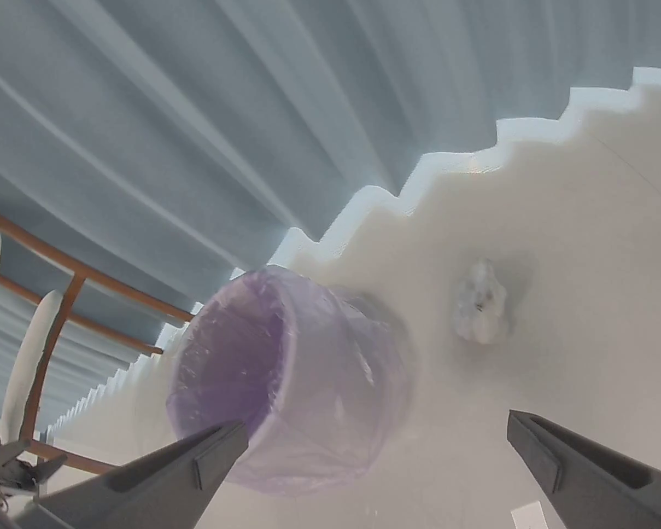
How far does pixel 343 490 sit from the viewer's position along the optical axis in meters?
0.37

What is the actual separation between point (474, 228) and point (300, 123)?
394 mm

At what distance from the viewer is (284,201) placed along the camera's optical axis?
57.5 centimetres

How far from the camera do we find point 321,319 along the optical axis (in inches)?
11.47

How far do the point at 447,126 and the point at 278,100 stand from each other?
338 millimetres

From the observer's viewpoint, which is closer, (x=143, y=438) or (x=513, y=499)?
(x=513, y=499)

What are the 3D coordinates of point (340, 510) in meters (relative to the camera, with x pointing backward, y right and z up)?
(-0.352, 0.001, -0.383)

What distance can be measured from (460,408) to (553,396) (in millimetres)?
131

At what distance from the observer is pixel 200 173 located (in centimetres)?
57.8

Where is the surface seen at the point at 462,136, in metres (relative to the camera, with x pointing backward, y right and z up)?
(-0.522, 0.267, 0.273)

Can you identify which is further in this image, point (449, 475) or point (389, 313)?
point (389, 313)

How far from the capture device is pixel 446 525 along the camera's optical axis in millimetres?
261

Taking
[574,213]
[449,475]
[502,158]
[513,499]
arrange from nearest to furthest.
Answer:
[513,499] → [449,475] → [574,213] → [502,158]

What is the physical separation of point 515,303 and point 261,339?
1.284 ft

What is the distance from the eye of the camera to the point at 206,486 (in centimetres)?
6.6

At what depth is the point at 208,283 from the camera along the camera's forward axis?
0.77 meters

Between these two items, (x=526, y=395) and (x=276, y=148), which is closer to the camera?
(x=526, y=395)

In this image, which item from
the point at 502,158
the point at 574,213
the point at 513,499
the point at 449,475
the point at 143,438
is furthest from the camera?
the point at 143,438

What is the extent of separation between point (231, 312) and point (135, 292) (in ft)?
1.43

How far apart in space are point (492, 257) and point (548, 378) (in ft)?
0.71

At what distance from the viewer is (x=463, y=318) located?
36.6 cm

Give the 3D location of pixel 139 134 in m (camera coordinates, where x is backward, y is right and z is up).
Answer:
(-0.477, -0.371, 0.248)

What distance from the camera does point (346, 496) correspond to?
359mm
